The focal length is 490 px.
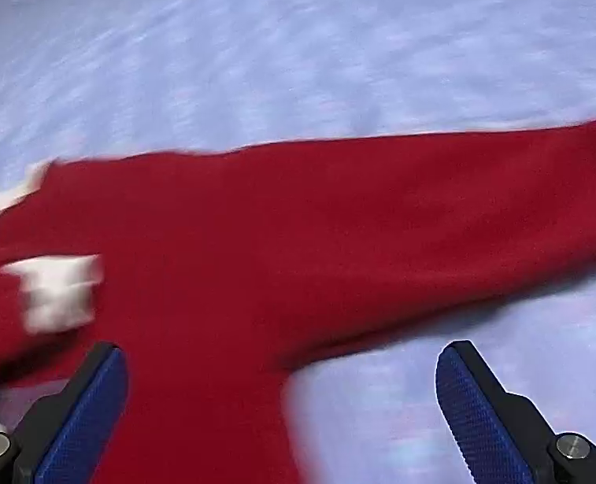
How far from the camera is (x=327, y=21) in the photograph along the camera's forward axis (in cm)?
45.8

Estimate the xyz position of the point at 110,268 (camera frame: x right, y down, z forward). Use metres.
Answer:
(-0.102, 0.015, 0.252)

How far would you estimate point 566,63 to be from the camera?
0.345 m

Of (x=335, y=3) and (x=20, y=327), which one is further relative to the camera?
(x=335, y=3)

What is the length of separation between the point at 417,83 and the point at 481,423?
308 mm

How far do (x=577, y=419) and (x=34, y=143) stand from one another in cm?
43.6

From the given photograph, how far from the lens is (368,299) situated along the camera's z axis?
212 mm

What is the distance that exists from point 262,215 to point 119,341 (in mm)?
100

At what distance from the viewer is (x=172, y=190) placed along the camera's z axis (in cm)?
28.1

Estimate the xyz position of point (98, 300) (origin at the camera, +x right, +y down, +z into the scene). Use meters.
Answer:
(-0.104, 0.032, 0.240)

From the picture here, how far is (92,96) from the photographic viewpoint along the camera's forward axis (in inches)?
16.59

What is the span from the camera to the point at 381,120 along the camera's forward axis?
1.052 feet

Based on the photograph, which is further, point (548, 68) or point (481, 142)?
point (548, 68)

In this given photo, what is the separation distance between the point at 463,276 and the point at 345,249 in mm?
59

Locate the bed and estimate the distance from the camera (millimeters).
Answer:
[356,27], 438 millimeters

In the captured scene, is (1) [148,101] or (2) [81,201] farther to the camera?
(1) [148,101]

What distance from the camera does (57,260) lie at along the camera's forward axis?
0.246m

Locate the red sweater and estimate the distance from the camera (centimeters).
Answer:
(246, 239), 24.8 centimeters

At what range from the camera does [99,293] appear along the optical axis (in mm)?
243
